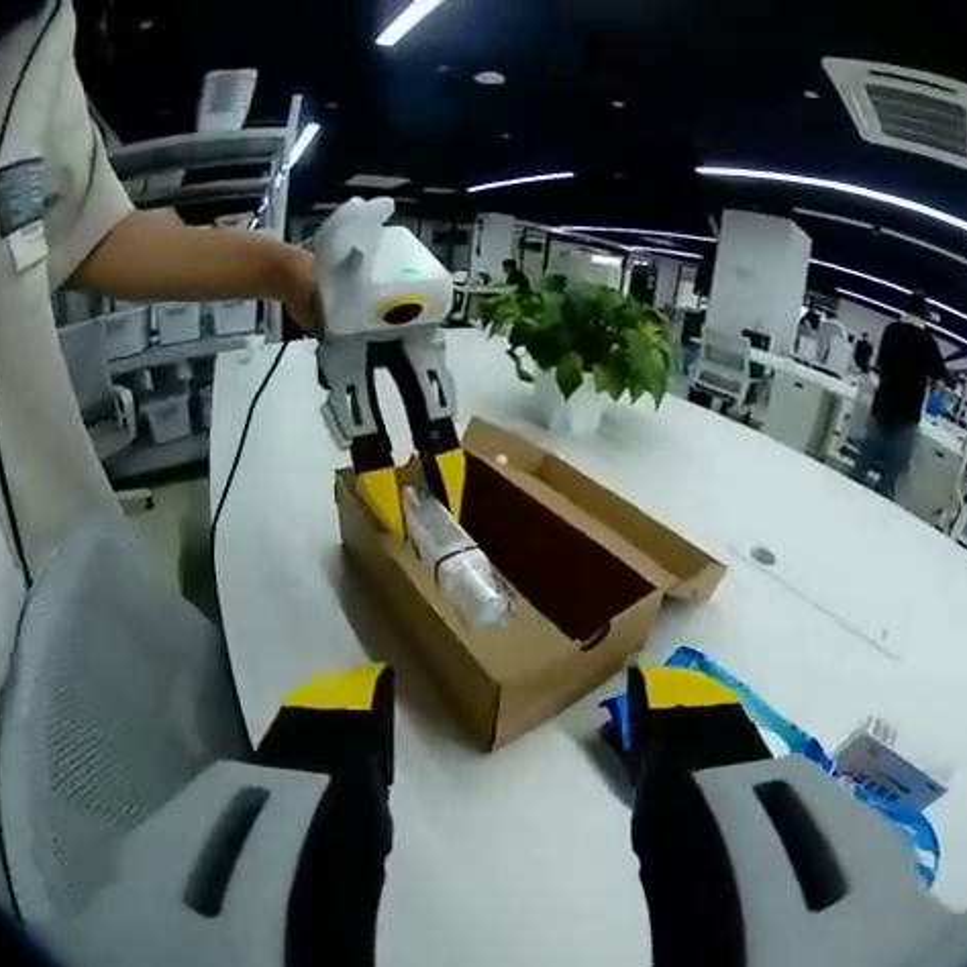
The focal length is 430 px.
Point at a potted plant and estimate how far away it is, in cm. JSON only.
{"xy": [596, 345], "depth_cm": 70.5}
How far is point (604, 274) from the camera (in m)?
5.75
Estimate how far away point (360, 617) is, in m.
0.36
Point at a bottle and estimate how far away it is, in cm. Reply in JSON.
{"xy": [470, 580], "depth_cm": 20.9}
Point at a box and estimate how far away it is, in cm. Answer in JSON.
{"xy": [592, 566], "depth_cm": 35.5}
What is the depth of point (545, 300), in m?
0.66
